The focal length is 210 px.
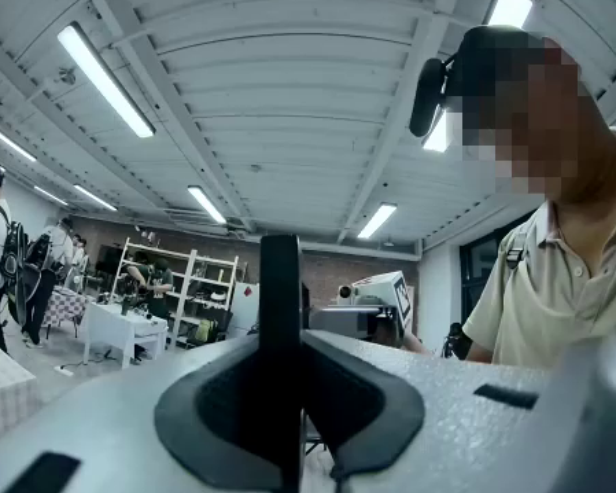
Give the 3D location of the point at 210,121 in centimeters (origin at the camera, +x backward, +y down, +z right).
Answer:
(-182.4, -132.8, -101.0)

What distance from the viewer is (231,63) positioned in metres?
1.23

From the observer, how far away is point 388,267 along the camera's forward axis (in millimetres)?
4608

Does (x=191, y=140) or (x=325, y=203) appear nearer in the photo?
(x=191, y=140)

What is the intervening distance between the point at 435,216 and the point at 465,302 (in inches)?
66.18

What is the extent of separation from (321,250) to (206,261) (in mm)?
2549

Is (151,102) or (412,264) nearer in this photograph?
(151,102)

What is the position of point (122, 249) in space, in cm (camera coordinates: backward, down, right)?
(-413.6, 14.7, -472.7)

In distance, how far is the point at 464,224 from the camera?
3.15m

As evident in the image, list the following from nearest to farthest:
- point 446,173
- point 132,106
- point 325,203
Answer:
point 132,106 → point 446,173 → point 325,203

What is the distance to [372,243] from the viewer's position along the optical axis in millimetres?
4557

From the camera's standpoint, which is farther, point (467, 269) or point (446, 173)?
point (467, 269)

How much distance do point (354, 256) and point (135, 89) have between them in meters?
4.65

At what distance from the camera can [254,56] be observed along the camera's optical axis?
1181 mm

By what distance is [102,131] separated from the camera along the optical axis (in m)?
1.79

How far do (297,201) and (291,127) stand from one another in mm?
1633

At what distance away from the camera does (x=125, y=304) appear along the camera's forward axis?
6.045 ft

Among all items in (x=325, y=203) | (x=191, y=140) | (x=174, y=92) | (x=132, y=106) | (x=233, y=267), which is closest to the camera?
(x=132, y=106)

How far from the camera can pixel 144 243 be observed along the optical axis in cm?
425.2

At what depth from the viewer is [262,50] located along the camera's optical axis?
113.1 cm

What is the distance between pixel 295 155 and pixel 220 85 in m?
1.15

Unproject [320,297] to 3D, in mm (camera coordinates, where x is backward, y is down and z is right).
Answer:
(-4375, 1075, 269)

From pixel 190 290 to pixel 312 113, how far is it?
410.0 cm
